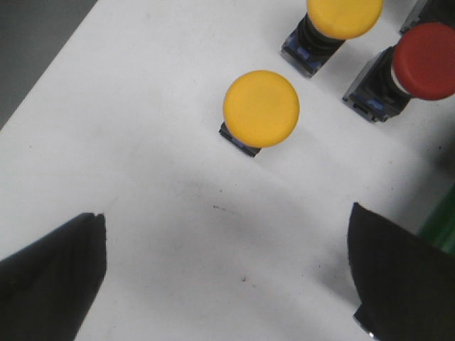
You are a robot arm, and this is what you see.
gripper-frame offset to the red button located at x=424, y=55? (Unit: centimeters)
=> Right by 9.8 centimeters, up by 5.7 centimeters, forward by 8.3 centimeters
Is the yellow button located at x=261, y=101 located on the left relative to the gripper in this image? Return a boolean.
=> False
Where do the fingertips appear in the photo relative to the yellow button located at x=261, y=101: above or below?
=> Below
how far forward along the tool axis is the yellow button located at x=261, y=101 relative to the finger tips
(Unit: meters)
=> About 0.075 meters
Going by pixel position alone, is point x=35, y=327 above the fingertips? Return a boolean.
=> False
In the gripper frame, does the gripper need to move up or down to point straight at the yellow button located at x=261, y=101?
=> Up
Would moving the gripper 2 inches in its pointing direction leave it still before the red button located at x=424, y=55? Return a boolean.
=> True
